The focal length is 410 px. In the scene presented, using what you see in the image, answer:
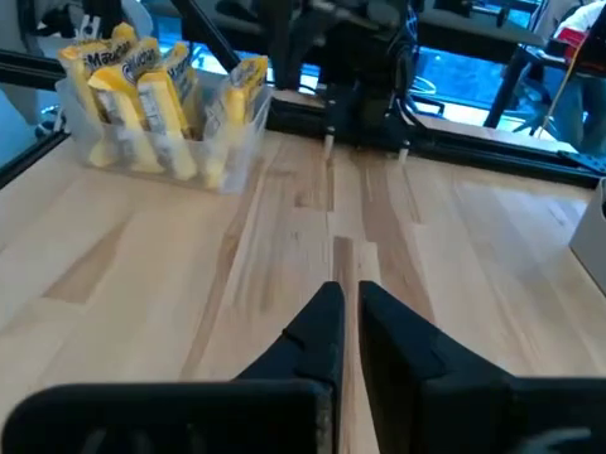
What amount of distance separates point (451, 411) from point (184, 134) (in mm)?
399

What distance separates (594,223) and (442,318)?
228 mm

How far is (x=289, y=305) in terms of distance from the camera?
1.079ft

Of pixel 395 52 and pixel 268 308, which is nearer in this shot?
pixel 268 308

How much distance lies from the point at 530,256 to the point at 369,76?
0.982ft

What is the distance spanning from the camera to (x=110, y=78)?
1.217ft

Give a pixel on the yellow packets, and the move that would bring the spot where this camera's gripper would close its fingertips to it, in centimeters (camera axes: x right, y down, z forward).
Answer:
(157,93), offset (-14.8, -14.1, 27.2)

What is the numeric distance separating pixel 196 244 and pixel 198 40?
0.310m

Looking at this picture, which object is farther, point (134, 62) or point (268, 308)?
point (134, 62)

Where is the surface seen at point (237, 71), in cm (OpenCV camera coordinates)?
(-6.6, -15.8, 41.8)

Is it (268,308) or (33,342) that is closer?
(33,342)

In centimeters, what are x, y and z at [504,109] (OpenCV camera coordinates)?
(127.0, -74.4, 253.8)

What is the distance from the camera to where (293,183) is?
0.482m

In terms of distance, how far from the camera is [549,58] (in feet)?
6.661

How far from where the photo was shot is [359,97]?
56.5cm

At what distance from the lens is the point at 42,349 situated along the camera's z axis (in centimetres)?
26.5

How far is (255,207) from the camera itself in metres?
0.430

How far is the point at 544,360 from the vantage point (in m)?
0.323
